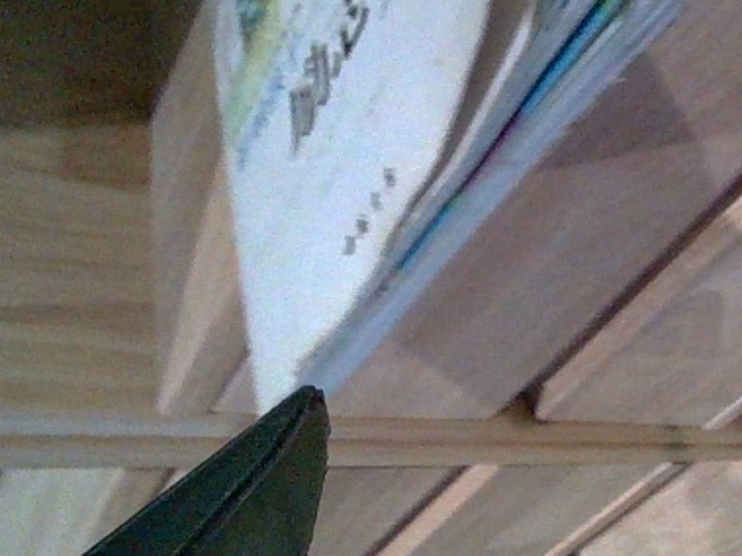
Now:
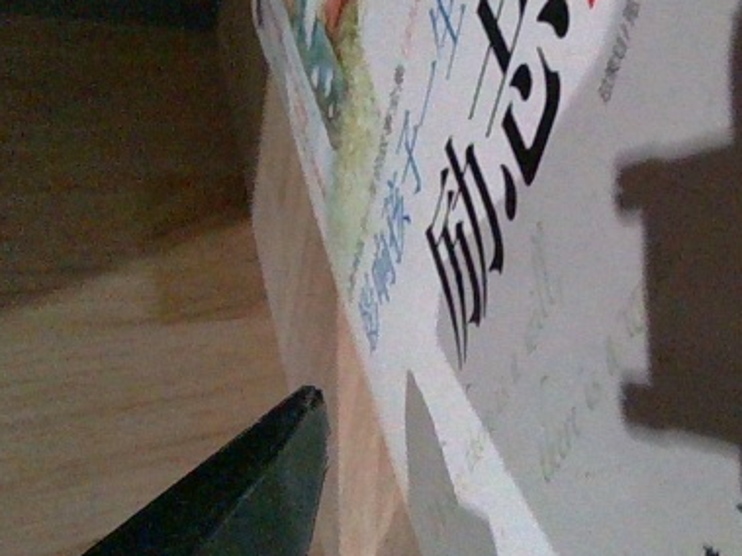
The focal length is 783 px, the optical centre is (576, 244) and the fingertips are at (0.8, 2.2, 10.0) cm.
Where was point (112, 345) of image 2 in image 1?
[19, 182]
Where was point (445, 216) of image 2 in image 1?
[302, 82]
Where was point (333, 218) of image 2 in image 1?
[233, 95]
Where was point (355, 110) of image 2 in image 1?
[265, 28]
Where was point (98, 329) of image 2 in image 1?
[9, 168]
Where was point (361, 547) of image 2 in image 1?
[191, 340]
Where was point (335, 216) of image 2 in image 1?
[235, 93]
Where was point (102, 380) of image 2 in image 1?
[6, 204]
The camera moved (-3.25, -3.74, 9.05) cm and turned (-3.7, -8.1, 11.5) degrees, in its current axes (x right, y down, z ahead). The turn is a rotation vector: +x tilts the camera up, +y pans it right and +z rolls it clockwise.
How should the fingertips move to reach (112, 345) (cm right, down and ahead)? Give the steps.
Match in image 1: (19, 182)
Lens distortion: small
With the camera's turn undone = (19, 182) rotated by (3.7, 8.1, -11.5) degrees = (164, 231)
Parallax in y = 231 − 345 = -114 px
Pixels from centre = 231 − 244 = -13 px
Depth = (focal length × move down − pixels from centre × move ahead) ÷ parallax = (783 × (-3.74) − (-13) × 9.05) ÷ (-114) = (-2928.42 − (-117.65)) ÷ (-114) = -2810.77 ÷ (-114) = 24.7 cm
Right of the camera = (x − centre x) × depth ÷ focal length = (112 − 576) × 24.7 ÷ 783 = -14.6 cm
Down from the camera = (y − centre y) × depth ÷ focal length = (345 − 244) × 24.7 ÷ 783 = 3.2 cm
From the fingertips = (right, down, depth) − fingertips = (-14.6, 3.2, 24.7) − (0.8, 2.2, 10.0) = (-15.4, 1.0, 14.7) cm
Between the fingers? no
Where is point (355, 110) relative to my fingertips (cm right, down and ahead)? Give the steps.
Match in image 1: (265, 28)
Lens distortion: small
With the camera's turn undone = (265, 28) rotated by (3.7, 8.1, -11.5) degrees = (342, 39)
Parallax in y = 39 − 110 = -71 px
Pixels from centre = 39 − 244 = -205 px
Depth = (focal length × move down − pixels from centre × move ahead) ÷ parallax = (783 × (-3.74) − (-205) × 9.05) ÷ (-71) = (-2928.42 − (-1855.25)) ÷ (-71) = -1073.17 ÷ (-71) = 15.1 cm
Right of the camera = (x − centre x) × depth ÷ focal length = (355 − 576) × 15.1 ÷ 783 = -4.3 cm
Down from the camera = (y − centre y) × depth ÷ focal length = (110 − 244) × 15.1 ÷ 783 = -2.6 cm
From the fingertips = (right, down, depth) − fingertips = (-4.3, -2.6, 15.1) − (0.8, 2.2, 10.0) = (-5.1, -4.8, 5.1) cm
Between the fingers? no
